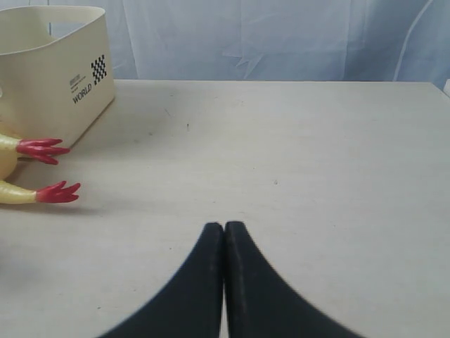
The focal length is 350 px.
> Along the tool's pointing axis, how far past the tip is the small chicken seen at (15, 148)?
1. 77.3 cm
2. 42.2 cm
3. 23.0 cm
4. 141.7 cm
3. 23.0 cm
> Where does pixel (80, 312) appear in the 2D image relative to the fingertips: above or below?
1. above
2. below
2. below
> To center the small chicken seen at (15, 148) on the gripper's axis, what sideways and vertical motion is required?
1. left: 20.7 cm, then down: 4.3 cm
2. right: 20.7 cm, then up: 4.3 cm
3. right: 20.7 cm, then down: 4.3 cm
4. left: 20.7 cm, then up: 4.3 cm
1. left: 20.7 cm, then down: 4.3 cm
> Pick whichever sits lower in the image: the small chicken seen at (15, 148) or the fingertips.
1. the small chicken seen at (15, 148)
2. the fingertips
2. the fingertips
